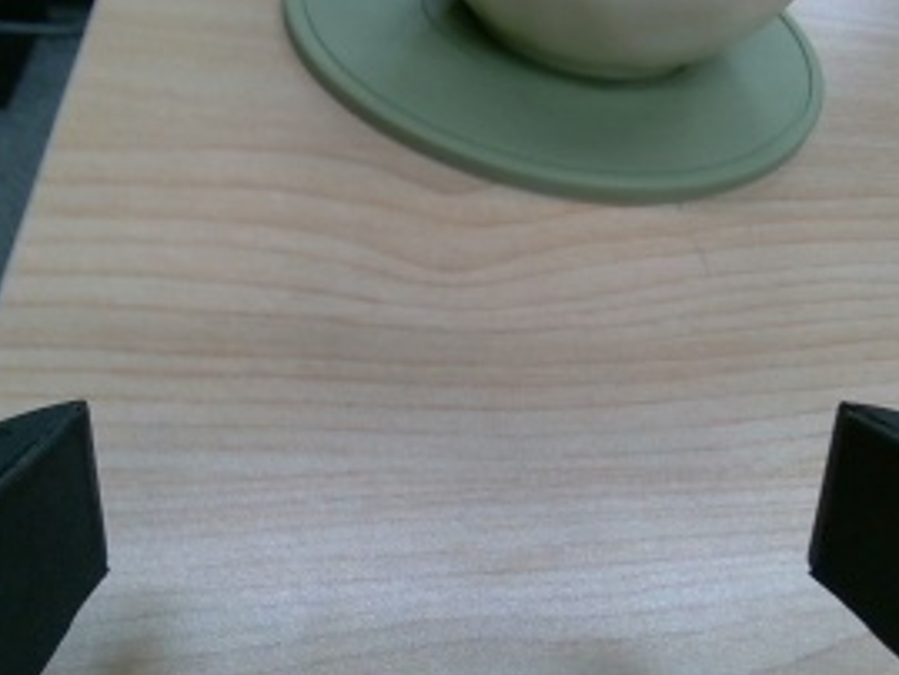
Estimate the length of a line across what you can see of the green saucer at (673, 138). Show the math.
Real size ≈ 13.6 cm
Edge pixels: (314, 71), (812, 120)
Size in the image = √((812 - 314)² + (120 - 71)²) = 500 px
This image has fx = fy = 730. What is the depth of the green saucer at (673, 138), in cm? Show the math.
Distance = focal length · real size / size in the image = 730 · 13.6 / 500 = 19.9 cm
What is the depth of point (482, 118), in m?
0.179
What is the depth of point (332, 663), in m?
0.107
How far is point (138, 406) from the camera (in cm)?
12.8
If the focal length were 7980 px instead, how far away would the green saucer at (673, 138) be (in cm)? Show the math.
Distance = focal length · real size / size in the image = 7980 · 13.6 / 500 = 217.1 cm
